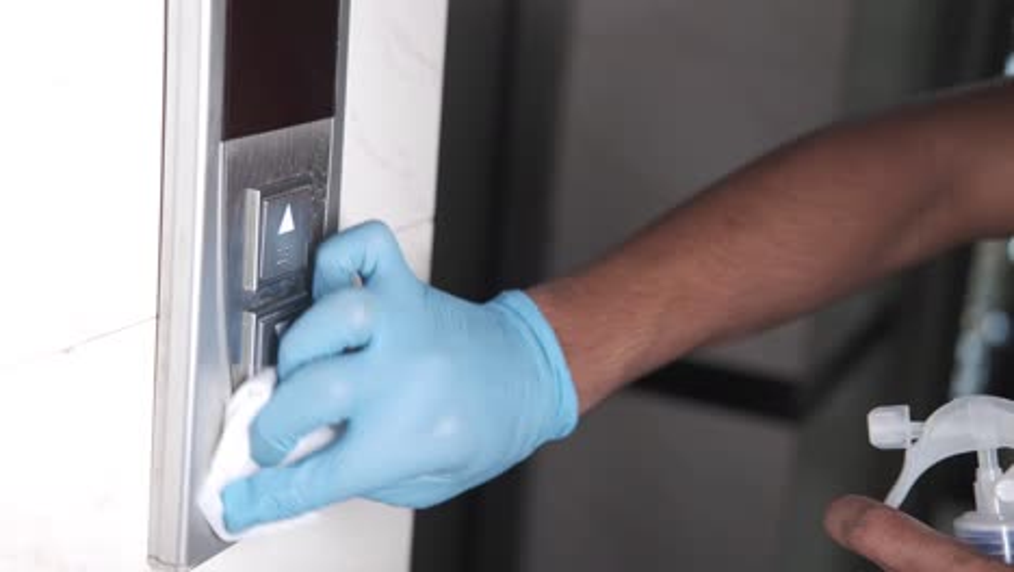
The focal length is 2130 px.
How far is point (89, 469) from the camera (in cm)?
92.7
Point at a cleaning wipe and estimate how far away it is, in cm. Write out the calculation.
Location: (241, 458)
Edges: (226, 540), (271, 371)
Span in the image = sqrt((271 - 226)^2 + (540 - 371)^2) = 175 px
Actual span ≈ 8.2 cm
Distance = focal length * actual span / span in the image = 2130 * 8.2 / 175 = 99.8 cm
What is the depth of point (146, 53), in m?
0.911
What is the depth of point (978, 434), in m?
1.041
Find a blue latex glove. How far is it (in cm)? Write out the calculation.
Location: (401, 388)
Edges: (224, 492), (553, 336)
Span in the image = sqrt((553 - 224)^2 + (492 - 336)^2) = 364 px
Actual span ≈ 17.4 cm
Distance = focal length * actual span / span in the image = 2130 * 17.4 / 364 = 101.8 cm
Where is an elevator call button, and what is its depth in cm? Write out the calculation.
Location: (278, 235)
Edges: (256, 289), (293, 189)
Span in the image = sqrt((293 - 256)^2 + (289 - 189)^2) = 107 px
Actual span ≈ 4.9 cm
Distance = focal length * actual span / span in the image = 2130 * 4.9 / 107 = 97.5 cm
